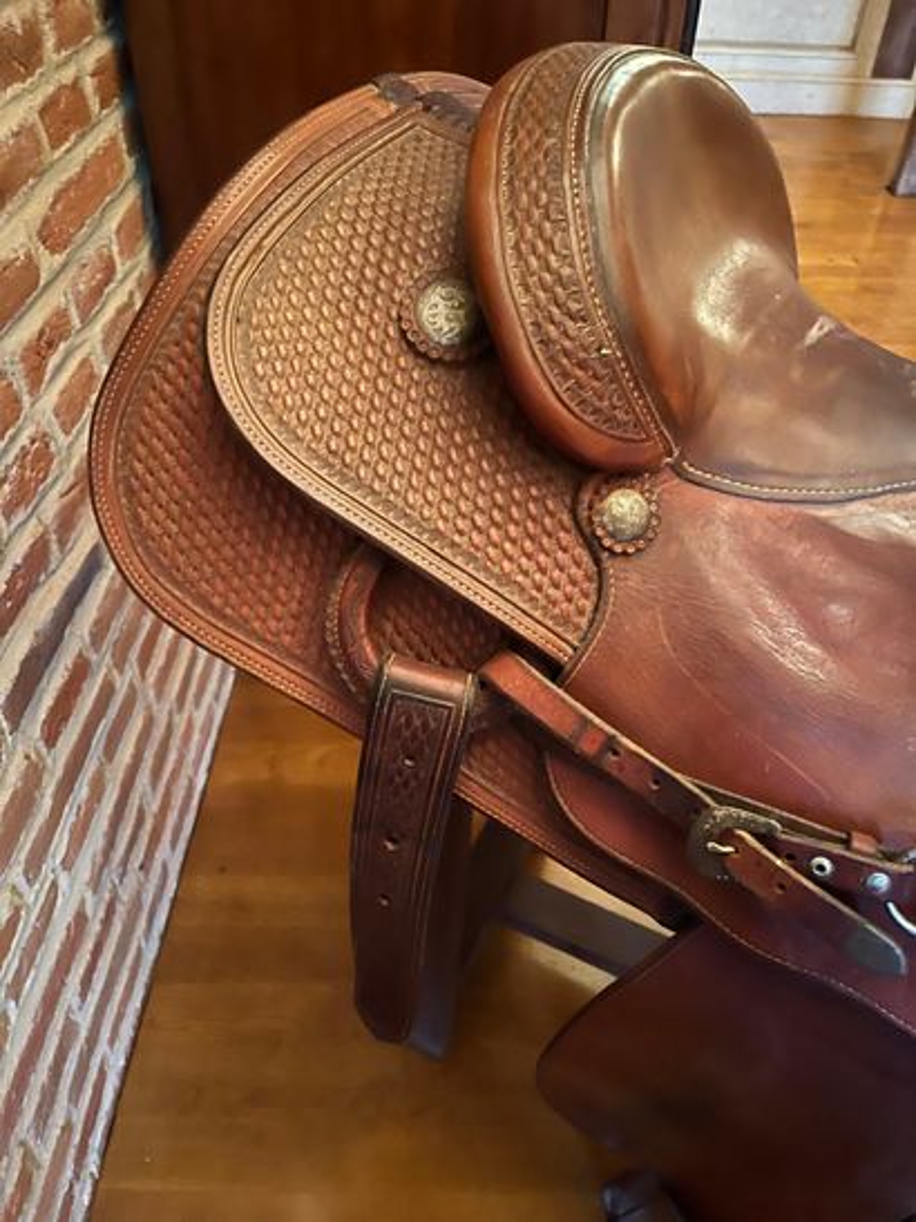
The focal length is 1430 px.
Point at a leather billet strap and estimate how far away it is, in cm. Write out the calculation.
Position in the image: (405, 836)
Edge pixels: (383, 1037), (423, 666)
Apparent size = sqrt((423 - 383)^2 + (1037 - 666)^2) = 373 px
Real size: about 18.6 cm
Depth = focal length * real size / apparent size = 1430 * 18.6 / 373 = 71.3 cm
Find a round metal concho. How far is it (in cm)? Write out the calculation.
Position in the image: (443, 318)
Edge pixels: (423, 280), (465, 358)
Apparent size = sqrt((465 - 423)^2 + (358 - 280)^2) = 89 px
Real size: about 4.2 cm
Depth = focal length * real size / apparent size = 1430 * 4.2 / 89 = 67.5 cm
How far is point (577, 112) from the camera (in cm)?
66.1
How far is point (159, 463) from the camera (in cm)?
71.4
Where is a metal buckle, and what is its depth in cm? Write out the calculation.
Position in the image: (716, 827)
Edge pixels: (691, 858), (760, 814)
Apparent size = sqrt((760 - 691)^2 + (858 - 814)^2) = 82 px
Real size: about 3.8 cm
Depth = focal length * real size / apparent size = 1430 * 3.8 / 82 = 66.3 cm
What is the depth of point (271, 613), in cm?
72.2
